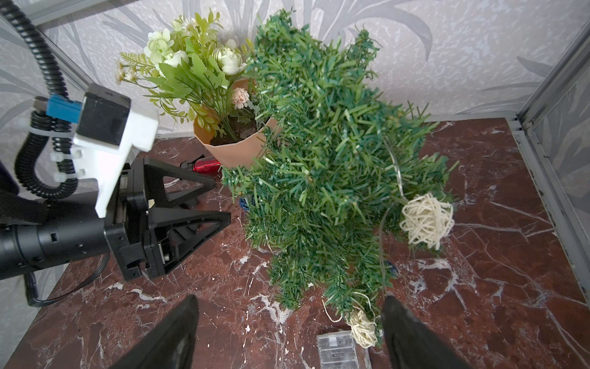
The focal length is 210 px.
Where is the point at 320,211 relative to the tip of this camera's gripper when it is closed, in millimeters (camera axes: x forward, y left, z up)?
(70, -25, 32)

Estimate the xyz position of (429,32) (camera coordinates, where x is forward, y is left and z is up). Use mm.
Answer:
(411, -282, 284)

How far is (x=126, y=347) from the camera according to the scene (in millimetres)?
437

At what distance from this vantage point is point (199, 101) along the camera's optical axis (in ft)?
1.352

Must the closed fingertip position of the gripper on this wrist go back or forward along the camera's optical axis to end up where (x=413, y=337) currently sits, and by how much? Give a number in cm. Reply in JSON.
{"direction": "back", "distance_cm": 2.4}

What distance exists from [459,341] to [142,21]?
86.5 cm

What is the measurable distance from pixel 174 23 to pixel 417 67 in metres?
0.500

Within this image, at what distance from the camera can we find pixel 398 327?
8.0 cm

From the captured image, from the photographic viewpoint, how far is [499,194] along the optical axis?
401mm

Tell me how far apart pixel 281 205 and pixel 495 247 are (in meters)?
0.422

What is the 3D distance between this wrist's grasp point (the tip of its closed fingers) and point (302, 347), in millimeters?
341

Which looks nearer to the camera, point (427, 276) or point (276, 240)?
point (276, 240)

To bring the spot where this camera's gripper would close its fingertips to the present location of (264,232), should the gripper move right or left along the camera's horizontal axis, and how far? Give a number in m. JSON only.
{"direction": "left", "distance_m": 0.024}

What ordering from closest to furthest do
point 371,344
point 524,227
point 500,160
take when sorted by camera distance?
point 371,344 < point 524,227 < point 500,160

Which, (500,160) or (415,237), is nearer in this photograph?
(415,237)

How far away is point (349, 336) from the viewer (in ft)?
1.153

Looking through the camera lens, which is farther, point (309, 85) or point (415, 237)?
point (415, 237)

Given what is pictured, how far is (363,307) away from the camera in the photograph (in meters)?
0.225

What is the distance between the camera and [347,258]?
0.199 m

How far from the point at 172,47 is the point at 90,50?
0.444 metres

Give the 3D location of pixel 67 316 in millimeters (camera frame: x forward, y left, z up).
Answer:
(509, 543, -301)

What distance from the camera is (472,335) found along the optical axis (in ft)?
1.037

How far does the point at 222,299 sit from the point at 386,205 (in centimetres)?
39.5

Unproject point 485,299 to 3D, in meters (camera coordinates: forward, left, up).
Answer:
(0.332, -0.317, -0.171)

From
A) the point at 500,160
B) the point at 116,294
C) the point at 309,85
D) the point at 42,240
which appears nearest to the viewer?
the point at 309,85

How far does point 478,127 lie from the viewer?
0.481m

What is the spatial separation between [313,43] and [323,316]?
1.291 ft
